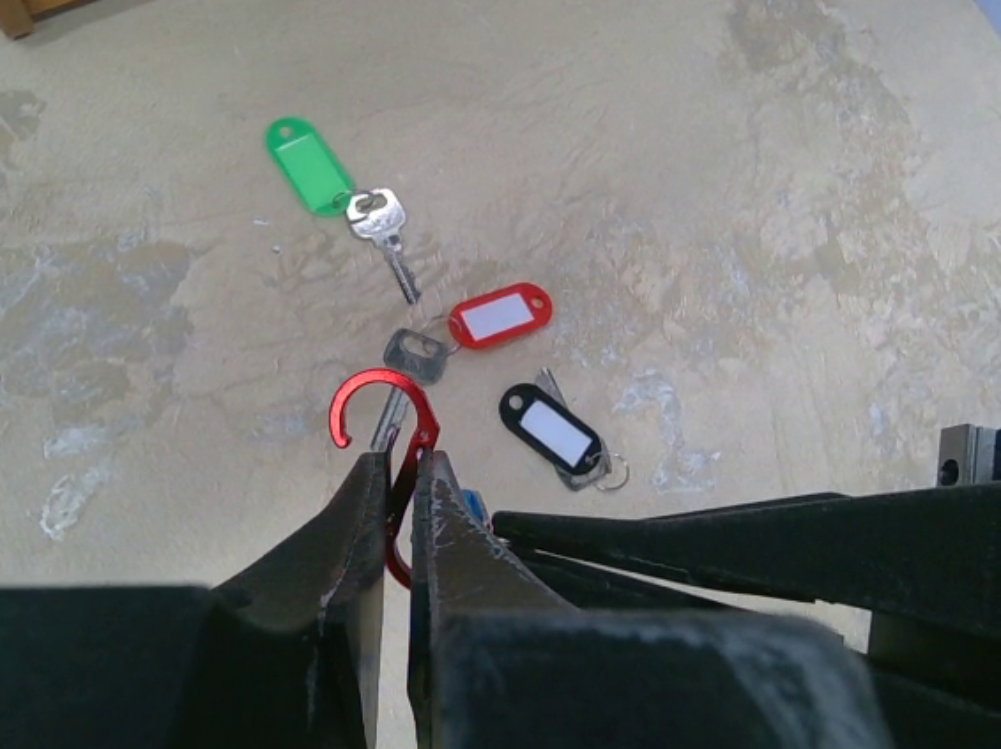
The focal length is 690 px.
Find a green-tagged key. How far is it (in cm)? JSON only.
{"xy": [319, 179], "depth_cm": 28.7}
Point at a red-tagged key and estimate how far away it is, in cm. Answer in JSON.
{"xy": [511, 311], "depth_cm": 29.4}
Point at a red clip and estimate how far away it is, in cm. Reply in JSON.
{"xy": [425, 435], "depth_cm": 14.5}
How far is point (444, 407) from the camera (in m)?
0.283
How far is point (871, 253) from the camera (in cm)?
35.7
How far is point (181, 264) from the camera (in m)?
0.269
